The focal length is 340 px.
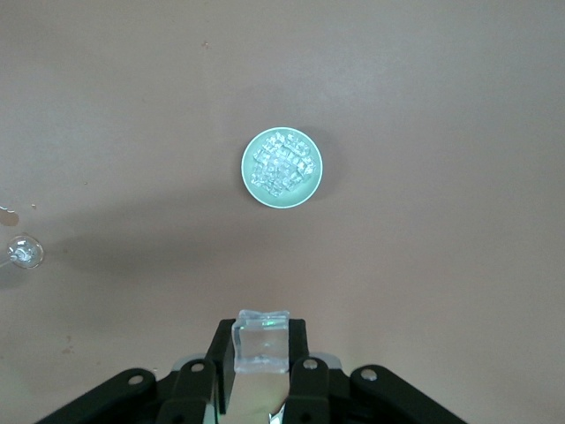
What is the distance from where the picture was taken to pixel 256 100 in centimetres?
58.9

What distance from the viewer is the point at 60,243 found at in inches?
26.04

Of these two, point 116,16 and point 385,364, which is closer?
point 116,16

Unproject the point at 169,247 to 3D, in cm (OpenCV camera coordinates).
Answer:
(-22.1, 6.6, 65.8)

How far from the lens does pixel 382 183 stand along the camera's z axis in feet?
2.027

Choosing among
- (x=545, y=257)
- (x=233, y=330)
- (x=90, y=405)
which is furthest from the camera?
(x=545, y=257)

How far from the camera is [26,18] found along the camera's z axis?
0.564 m

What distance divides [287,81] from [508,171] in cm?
42.4

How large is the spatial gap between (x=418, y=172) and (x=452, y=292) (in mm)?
253

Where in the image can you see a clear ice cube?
(261, 342)

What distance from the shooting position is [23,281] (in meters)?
0.684

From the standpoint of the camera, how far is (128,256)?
66.5 cm

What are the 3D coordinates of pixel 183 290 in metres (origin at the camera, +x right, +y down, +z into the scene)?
(-0.202, 0.153, 0.679)

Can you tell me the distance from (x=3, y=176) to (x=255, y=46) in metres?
0.523

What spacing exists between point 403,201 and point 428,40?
0.897ft

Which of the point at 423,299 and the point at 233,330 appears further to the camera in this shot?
the point at 423,299

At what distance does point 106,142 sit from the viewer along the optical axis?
0.612 metres

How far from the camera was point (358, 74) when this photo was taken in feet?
1.884
